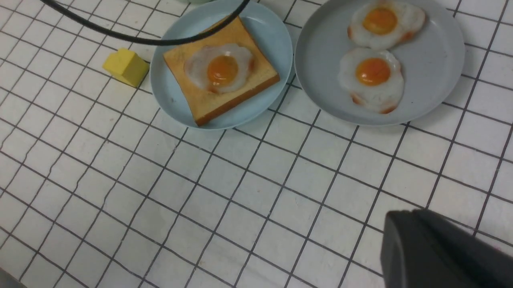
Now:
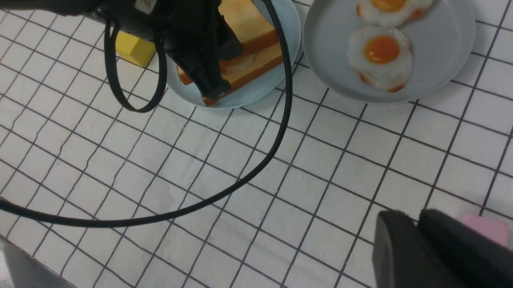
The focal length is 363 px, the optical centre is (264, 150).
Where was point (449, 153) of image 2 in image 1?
[441, 175]
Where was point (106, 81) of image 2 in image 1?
[97, 101]
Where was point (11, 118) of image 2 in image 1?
[1, 137]
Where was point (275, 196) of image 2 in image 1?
[267, 218]
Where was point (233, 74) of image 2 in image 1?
[225, 95]
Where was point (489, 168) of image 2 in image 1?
[481, 190]
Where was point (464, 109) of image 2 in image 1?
[455, 131]
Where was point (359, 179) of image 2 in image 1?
[352, 202]
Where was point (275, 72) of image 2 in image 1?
[268, 93]
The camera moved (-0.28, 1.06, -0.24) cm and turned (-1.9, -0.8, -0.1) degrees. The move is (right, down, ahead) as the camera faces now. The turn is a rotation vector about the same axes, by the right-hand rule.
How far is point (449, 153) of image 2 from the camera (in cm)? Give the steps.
In image 1: (441, 175)
Lens distortion: small
With the camera's turn undone = (441, 175) rotated by (1.9, 0.8, 0.1) degrees = (447, 163)
Shift in y = 163 - 153 = 10 px
Pixels from centre = 163 - 150 = 13 px
Depth = (focal length · move down - pixels from centre · move ahead) / shift = (363 · 1.06 - 13 · (-0.24)) / 10 = (384.78 - (-3.12)) / 10 = 387.9 / 10 = 38.8 cm
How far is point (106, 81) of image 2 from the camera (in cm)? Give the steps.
In image 1: (97, 101)
Lens distortion: small
With the camera's turn undone = (97, 101) rotated by (1.9, 0.8, 0.1) degrees = (102, 89)
Shift in y = 89 - 81 = 8 px, too small to triangulate
Depth ≈ 51.0 cm
